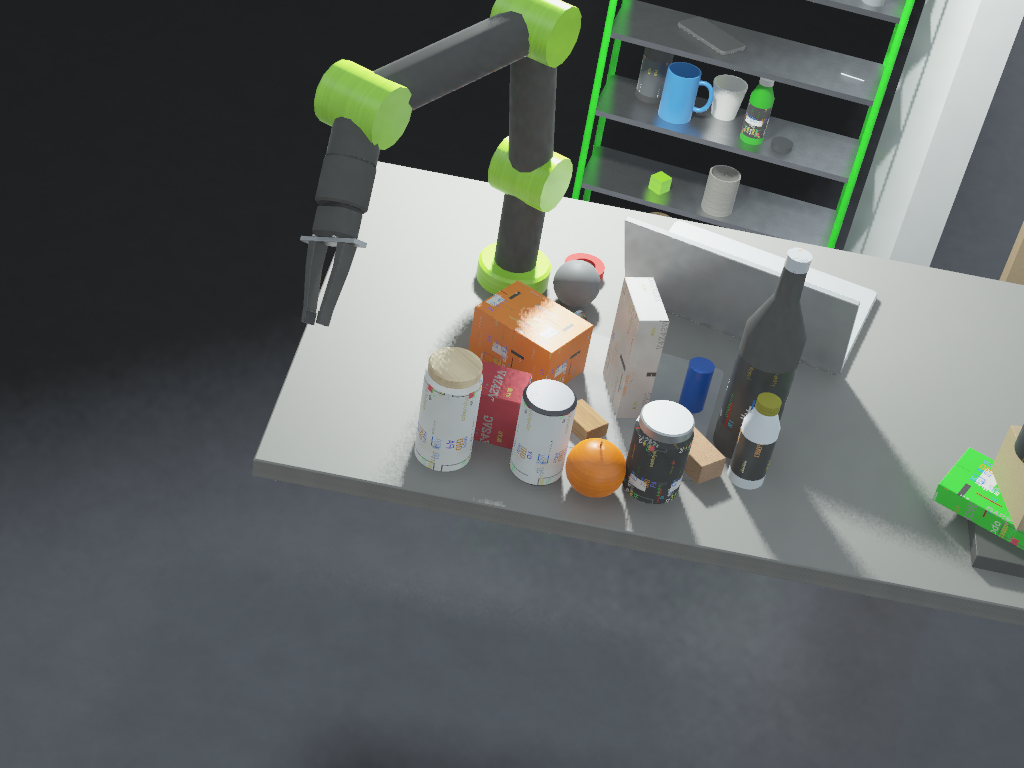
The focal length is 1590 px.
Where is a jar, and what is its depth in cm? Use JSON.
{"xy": [448, 409], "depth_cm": 187.3}
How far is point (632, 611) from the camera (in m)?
2.815
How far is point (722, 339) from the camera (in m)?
2.231
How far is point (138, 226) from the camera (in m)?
3.492
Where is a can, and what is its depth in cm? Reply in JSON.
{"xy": [543, 432], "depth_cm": 188.8}
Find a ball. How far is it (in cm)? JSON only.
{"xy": [576, 283], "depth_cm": 219.5}
